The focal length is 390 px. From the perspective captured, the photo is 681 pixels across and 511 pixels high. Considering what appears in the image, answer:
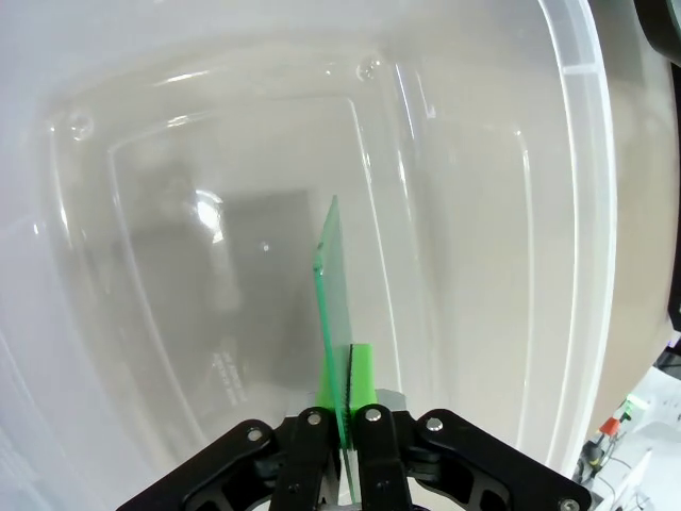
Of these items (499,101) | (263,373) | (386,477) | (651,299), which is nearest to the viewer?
(386,477)

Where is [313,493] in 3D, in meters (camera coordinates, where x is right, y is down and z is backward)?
(-0.006, 0.052, -0.076)

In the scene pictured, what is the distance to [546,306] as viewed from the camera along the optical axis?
15.8 centimetres

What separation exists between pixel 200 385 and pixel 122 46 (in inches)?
6.25

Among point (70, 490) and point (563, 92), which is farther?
point (70, 490)

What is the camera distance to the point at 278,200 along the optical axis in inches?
6.77

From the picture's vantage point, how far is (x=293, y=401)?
0.20m

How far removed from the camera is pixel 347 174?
0.18m

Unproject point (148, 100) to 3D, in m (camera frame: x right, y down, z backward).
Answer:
(-0.080, -0.067, -0.137)

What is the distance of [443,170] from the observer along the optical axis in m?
0.19

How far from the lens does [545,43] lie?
112 mm

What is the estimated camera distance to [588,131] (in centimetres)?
11.4

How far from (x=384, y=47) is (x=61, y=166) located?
0.16 m

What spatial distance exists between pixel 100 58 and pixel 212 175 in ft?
0.24

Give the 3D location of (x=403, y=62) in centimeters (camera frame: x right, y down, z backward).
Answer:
(3.2, -10.2, -17.8)

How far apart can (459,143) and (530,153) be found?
0.04 m

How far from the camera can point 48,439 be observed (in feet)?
0.46

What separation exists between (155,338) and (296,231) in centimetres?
8.2

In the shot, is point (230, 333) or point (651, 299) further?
point (651, 299)

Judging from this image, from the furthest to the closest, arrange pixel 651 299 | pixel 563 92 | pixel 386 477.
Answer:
pixel 651 299 > pixel 563 92 > pixel 386 477

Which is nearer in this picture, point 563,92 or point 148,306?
point 563,92

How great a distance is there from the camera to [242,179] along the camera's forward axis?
0.534ft

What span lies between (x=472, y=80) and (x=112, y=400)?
22.3 cm
